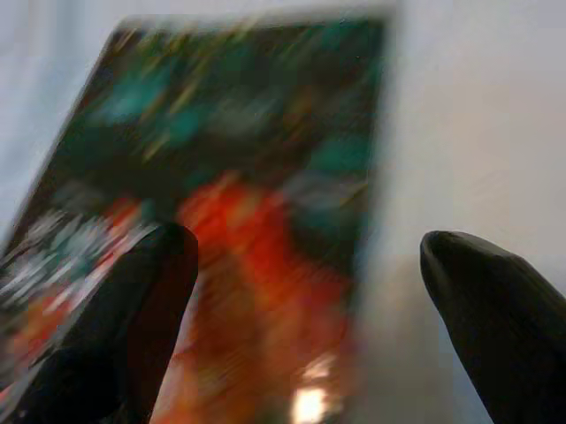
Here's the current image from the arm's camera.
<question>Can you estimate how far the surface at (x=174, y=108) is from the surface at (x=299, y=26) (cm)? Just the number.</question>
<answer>6.7</answer>
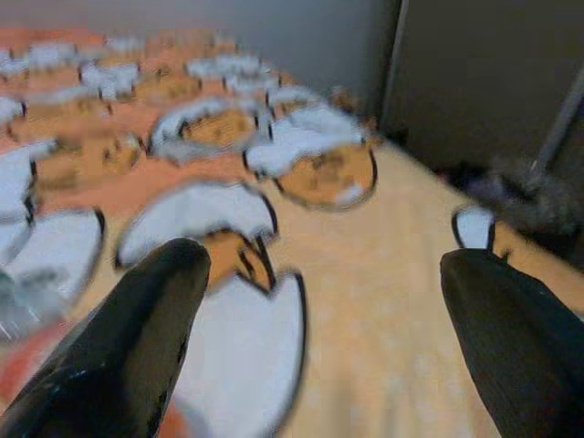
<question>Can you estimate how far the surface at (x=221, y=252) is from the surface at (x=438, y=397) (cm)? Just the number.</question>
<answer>19.1</answer>
